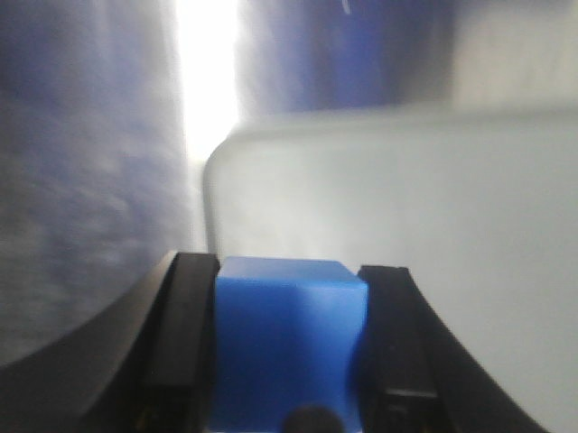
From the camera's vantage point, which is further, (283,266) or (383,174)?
(383,174)

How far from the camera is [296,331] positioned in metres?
0.095

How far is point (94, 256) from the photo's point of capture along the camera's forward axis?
0.245m

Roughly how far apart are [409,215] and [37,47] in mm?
244

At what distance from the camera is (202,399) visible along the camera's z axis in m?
0.084

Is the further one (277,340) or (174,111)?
(174,111)

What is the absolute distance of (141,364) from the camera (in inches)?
3.04

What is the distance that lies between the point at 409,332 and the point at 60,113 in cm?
24.2

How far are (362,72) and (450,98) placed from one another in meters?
0.060

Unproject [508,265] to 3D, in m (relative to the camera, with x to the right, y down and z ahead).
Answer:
(0.138, 0.043, 0.273)

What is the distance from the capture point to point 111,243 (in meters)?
0.248

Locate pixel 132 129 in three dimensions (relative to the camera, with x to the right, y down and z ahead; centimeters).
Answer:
(-8.7, -3.9, 26.4)

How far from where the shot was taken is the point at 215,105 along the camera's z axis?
27.3 centimetres

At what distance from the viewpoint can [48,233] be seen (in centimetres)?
24.5

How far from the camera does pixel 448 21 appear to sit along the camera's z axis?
0.297 metres

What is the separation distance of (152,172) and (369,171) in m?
0.129

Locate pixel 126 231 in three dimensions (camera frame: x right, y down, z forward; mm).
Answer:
(-86, 20, 250)

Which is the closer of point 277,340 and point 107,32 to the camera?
point 277,340

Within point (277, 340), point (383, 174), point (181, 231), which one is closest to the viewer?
point (277, 340)

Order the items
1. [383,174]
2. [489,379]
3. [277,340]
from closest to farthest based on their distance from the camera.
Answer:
[489,379]
[277,340]
[383,174]

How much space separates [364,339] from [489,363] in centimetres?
20.7

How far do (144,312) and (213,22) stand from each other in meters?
0.240

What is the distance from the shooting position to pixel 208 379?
0.091m
